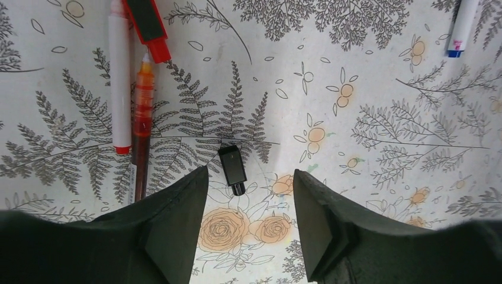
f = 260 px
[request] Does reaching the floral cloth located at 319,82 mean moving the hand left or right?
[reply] right
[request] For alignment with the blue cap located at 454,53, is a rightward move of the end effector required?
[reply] yes
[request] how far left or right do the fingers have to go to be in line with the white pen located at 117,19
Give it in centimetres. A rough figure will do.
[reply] 6 cm left
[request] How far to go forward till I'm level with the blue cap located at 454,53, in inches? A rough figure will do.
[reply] 3 in
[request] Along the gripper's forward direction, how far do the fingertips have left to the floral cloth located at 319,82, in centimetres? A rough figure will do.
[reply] 6 cm
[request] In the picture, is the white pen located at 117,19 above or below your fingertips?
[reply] above
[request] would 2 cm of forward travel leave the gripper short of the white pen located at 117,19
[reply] yes
